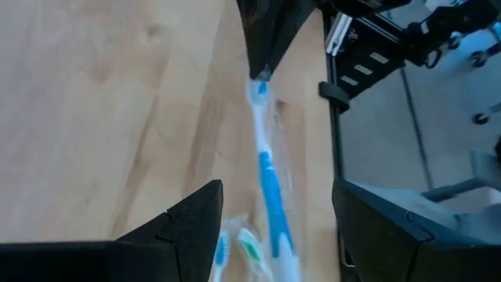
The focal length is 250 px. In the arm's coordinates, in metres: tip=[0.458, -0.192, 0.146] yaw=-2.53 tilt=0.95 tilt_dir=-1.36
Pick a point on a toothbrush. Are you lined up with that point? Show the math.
Toothbrush: pixel (272, 188)
Spot straight below the gripper: (186, 235)
Offset right in the picture ≈ 0.015 m
Offset up in the picture ≈ 0.010 m
Picture right, in the arm's axes = (cos(yaw), sin(yaw)) = (cos(-2.53), sin(-2.53)) = (-0.819, -0.574)
Picture up, in the arm's axes = (-sin(yaw), cos(yaw)) = (0.574, -0.819)
Move = offset right × picture right + offset up × picture up = 0.015 × (-0.819, -0.574) + 0.010 × (0.574, -0.819) = (-0.007, -0.017) m
New position = tip + move = (0.458, -0.192) + (-0.007, -0.017) = (0.451, -0.209) m
Distance to move = √((-0.007)² + (-0.017)²) = 0.018 m
Lined up (within 0.02 m)? 0.018 < 0.02, so yes
